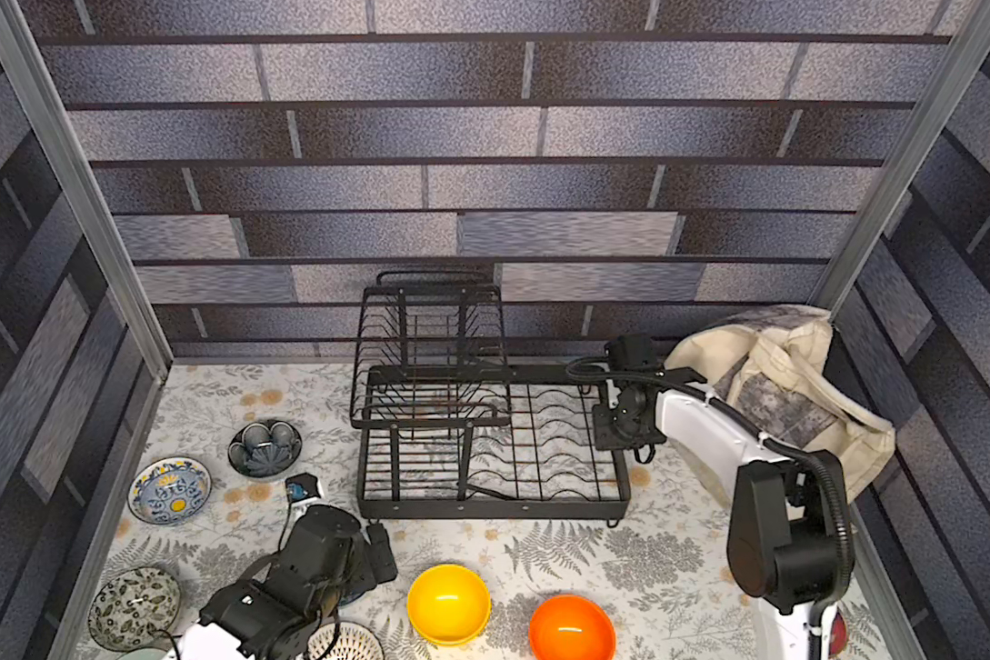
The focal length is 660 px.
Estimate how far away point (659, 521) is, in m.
1.02
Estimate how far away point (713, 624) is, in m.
0.92
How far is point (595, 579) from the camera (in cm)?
96.0
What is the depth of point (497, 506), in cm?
96.3
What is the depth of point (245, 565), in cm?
97.6
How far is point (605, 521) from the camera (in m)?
1.00
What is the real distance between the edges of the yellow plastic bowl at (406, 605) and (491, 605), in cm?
11.5
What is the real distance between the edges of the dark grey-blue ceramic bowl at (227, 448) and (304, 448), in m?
0.12
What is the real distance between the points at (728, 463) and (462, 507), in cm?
41.3
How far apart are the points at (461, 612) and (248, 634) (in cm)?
39.3
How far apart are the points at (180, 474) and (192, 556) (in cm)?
13.8
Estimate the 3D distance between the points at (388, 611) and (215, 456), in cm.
40.6
